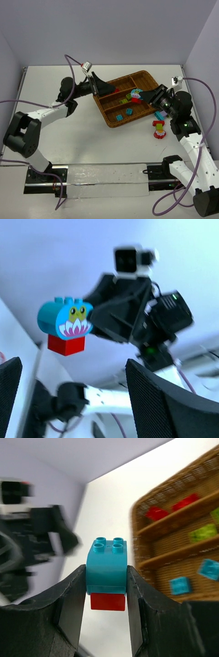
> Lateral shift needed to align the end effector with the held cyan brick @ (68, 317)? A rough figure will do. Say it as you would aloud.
Nine millimetres left
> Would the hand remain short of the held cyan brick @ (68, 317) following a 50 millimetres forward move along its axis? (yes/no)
Yes
